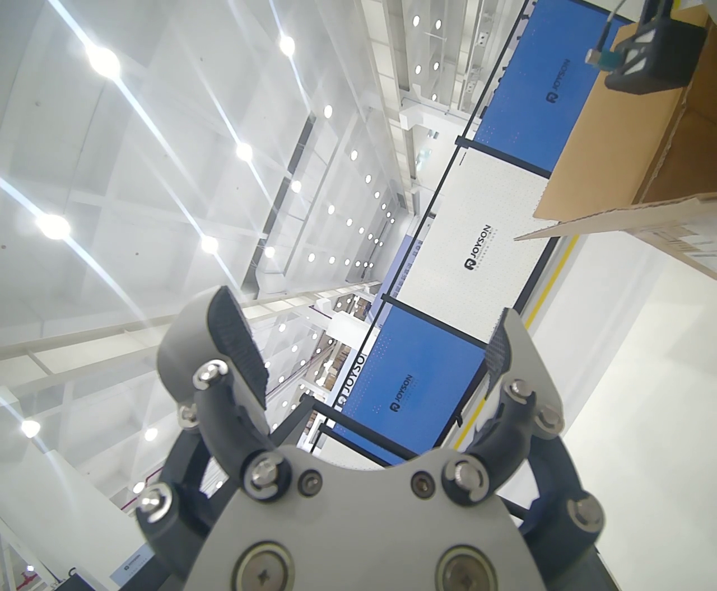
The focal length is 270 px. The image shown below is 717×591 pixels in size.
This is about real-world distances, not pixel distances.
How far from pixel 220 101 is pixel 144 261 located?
4665 mm

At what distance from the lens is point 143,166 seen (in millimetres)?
5830

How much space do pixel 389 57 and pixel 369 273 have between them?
9.066m

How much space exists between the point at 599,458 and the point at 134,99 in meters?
8.233

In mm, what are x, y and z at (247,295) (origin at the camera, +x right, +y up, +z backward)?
(-5053, 21, -11263)

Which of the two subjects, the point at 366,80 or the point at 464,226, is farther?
the point at 366,80

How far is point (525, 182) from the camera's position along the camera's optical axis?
2.107m

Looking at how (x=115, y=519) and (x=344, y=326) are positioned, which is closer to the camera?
(x=115, y=519)

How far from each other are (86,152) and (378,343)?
6854mm

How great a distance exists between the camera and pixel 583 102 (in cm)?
195.7

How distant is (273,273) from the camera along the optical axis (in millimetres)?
12040

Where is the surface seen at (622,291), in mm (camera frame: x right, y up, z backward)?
(1300, 21, -1292)

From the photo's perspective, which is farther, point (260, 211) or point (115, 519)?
point (260, 211)

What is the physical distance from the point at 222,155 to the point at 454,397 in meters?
8.564

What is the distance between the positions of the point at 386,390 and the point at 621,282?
186.7 cm

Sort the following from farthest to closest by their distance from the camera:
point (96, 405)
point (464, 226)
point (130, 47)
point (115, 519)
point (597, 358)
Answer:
1. point (96, 405)
2. point (130, 47)
3. point (115, 519)
4. point (464, 226)
5. point (597, 358)

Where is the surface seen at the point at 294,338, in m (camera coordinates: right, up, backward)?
(-3.509, -2.104, -13.145)

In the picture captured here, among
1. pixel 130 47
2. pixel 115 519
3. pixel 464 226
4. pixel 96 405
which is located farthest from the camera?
pixel 96 405

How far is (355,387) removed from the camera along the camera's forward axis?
98.78 inches

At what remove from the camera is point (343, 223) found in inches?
550.28

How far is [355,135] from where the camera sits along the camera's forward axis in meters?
12.059

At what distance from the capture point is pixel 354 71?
9.677 meters

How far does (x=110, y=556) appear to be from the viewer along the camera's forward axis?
2.669 m
